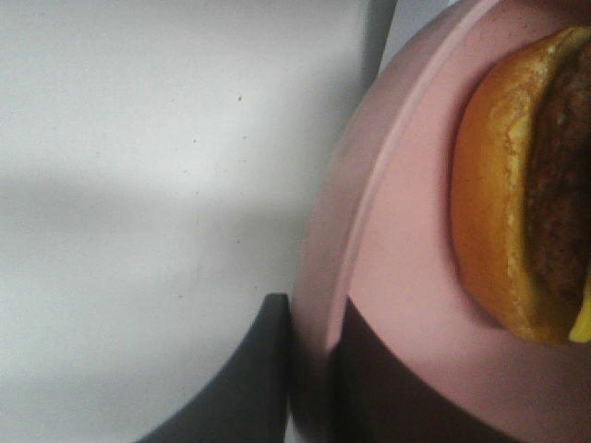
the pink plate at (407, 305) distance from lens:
0.145 m.
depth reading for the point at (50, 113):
0.147 m.
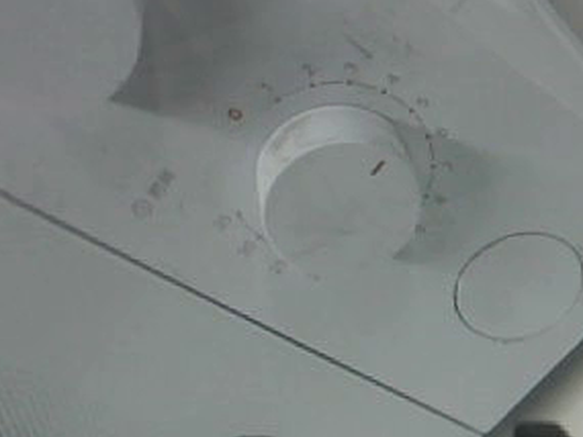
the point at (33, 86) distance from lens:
0.209 m.
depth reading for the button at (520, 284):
0.264 m.
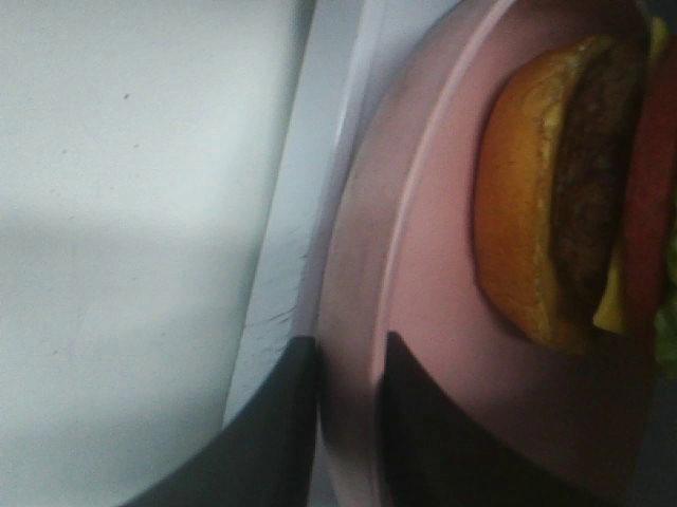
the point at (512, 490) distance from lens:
0.065 m.
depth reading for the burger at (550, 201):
0.143 m.
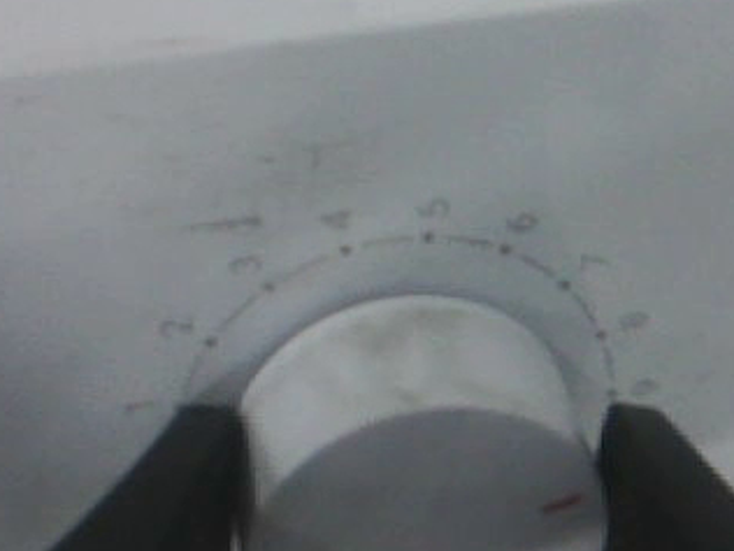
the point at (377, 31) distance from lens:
0.102 m.
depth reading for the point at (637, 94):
0.109 m.
